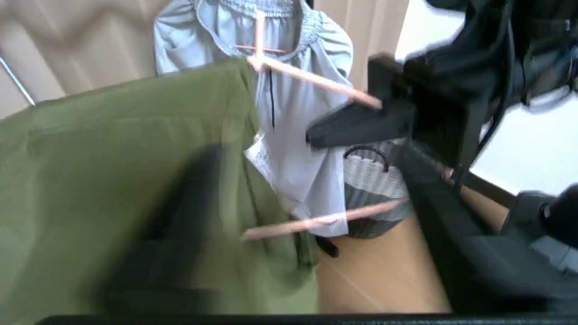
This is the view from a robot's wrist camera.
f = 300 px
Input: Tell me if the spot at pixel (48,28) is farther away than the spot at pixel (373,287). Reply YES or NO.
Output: NO.
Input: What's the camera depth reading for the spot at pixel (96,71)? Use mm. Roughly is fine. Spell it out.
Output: Six hundred five millimetres.
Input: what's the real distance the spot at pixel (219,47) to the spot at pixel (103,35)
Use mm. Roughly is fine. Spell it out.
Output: Two hundred twenty-five millimetres.
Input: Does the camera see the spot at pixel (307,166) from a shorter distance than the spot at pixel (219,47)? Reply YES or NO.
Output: NO.
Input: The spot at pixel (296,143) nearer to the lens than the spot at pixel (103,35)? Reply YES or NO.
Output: NO.
